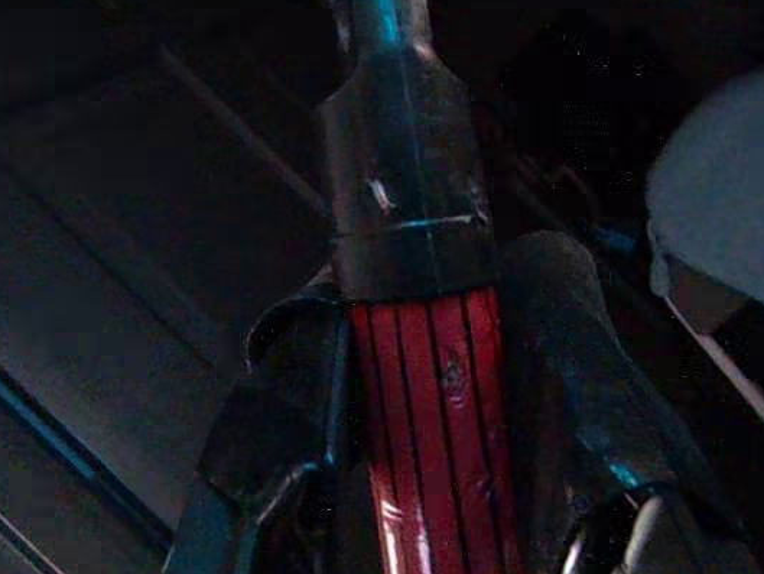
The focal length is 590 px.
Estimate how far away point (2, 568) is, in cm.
40.3
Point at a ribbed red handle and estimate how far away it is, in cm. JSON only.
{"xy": [428, 353], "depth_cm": 7.4}
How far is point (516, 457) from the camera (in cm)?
7.4
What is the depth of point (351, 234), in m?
0.077
